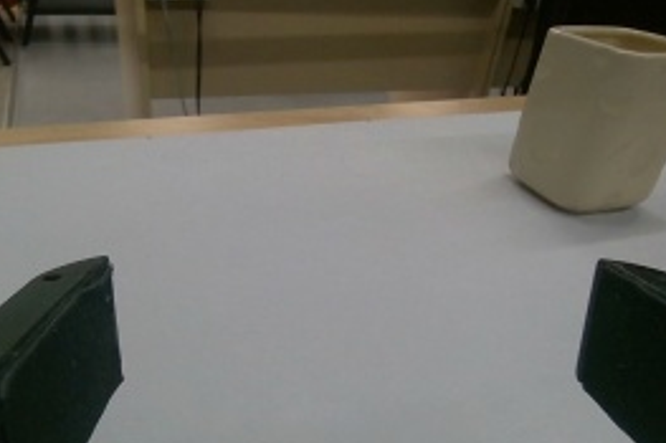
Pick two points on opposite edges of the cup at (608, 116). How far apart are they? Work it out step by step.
True span ≈ 13.7 cm
Edge pixels: (577, 211), (637, 31)
Span in pixels = √((637 − 577)² + (211 − 31)²) = 190 px
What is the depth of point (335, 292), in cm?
29.1
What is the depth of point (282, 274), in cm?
30.0
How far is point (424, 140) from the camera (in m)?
0.48
